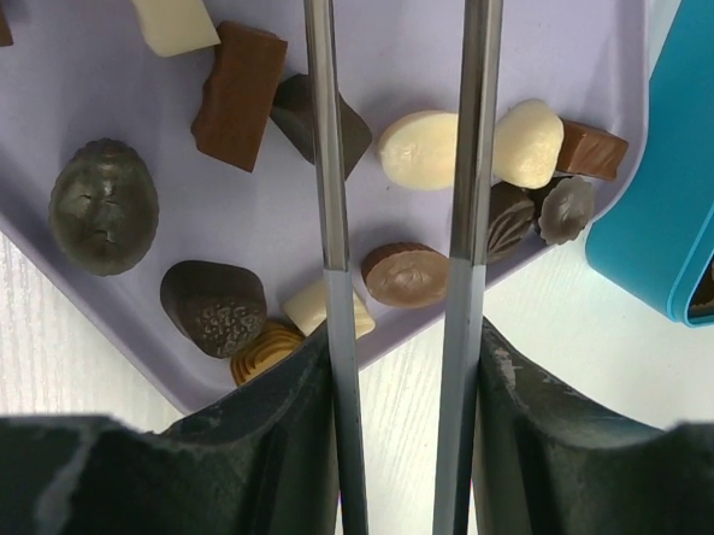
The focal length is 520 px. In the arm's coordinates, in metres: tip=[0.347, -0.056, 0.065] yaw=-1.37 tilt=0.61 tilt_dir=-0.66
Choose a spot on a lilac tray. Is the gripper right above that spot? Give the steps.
Lilac tray: at (1, 107)
Going straight down, the gripper lands at: (336, 239)
Error right in the picture ≈ -0.084 m
Error up in the picture ≈ 0.059 m
Picture right, in the arm's axes = (cos(yaw), sin(yaw)) = (cos(-1.37), sin(-1.37)) = (0.199, -0.980)
Picture up, in the arm's axes = (-sin(yaw), cos(yaw)) = (0.980, 0.199)
Move = error right × picture right + error up × picture up = -0.084 × (0.199, -0.980) + 0.059 × (0.980, 0.199) = (0.041, 0.094) m
Goal = tip + move = (0.347, -0.056) + (0.041, 0.094) = (0.388, 0.038) m
Length of the move = √(0.041² + 0.094²) = 0.103 m
Lined up (within 0.02 m)? 0.103 ≥ 0.02, so no
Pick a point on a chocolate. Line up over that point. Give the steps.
Chocolate: at (240, 89)
Going straight down, the gripper lands at: (336, 239)
Error right in the picture ≈ -0.030 m
Error up in the picture ≈ 0.060 m
Picture right, in the arm's axes = (cos(yaw), sin(yaw)) = (cos(-1.37), sin(-1.37)) = (0.199, -0.980)
Picture up, in the arm's axes = (-sin(yaw), cos(yaw)) = (0.980, 0.199)
Move = error right × picture right + error up × picture up = -0.030 × (0.199, -0.980) + 0.060 × (0.980, 0.199) = (0.053, 0.041) m
Goal = tip + move = (0.347, -0.056) + (0.053, 0.041) = (0.400, -0.015) m
Length of the move = √(0.053² + 0.041²) = 0.067 m
Lined up already (within 0.02 m)? 0.067 ≥ 0.02, so no
